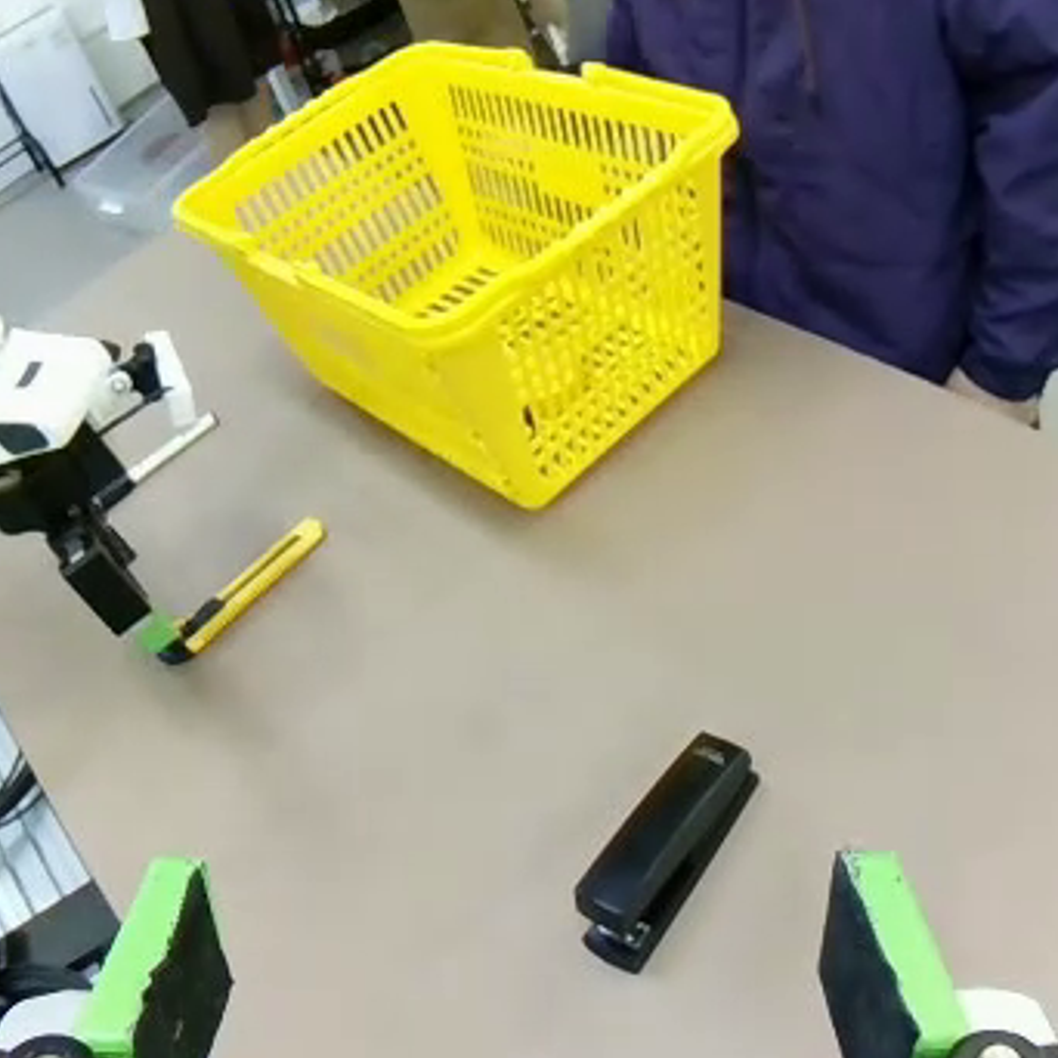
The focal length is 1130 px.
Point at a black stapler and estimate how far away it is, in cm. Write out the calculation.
Location: (654, 858)
Endpoints: (595, 950), (725, 744)
Span in the image = √((725 − 595)² + (950 − 744)²) = 244 px
Physical span ≈ 11.8 cm
Distance = focal length × physical span / span in the image = 1130 × 11.8 / 244 = 54.6 cm
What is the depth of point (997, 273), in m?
0.702
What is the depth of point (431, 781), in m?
0.615
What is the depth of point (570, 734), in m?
0.610
